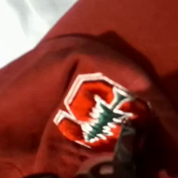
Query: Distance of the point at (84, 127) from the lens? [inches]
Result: Somewhere near 5.8 in.
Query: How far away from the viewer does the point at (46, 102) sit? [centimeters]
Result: That's 15.2 cm.
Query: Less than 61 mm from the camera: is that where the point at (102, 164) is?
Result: no
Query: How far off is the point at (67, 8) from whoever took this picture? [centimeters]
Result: Approximately 22.0 cm.
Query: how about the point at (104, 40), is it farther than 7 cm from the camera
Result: yes
